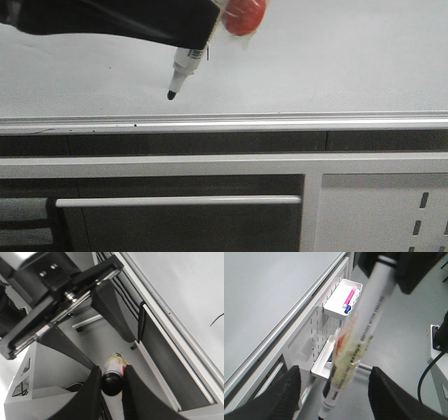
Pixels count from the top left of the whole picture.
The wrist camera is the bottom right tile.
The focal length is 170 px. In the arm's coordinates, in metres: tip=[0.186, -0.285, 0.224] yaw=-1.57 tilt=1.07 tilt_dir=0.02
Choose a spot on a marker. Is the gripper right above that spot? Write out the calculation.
Marker: pixel (364, 332)
Going straight down, the gripper lands at: (335, 387)
Gap right in the image ≈ 0.017 m
Gap up in the image ≈ 0.018 m
Image right, in the arm's axes = (cos(yaw), sin(yaw)) = (cos(-1.57), sin(-1.57)) = (0.001, -1.000)
Image up, in the arm's axes = (-sin(yaw), cos(yaw)) = (1.000, 0.001)
Move = gap right × image right + gap up × image up = 0.017 × (0.001, -1.000) + 0.018 × (1.000, 0.001) = (0.018, -0.017) m
Goal = tip + move = (0.186, -0.285) + (0.018, -0.017) = (0.204, -0.302) m
Distance to move = √(0.018² + (-0.017)²) = 0.025 m
Lined up (within 0.02 m)? 0.025 ≥ 0.02, so no
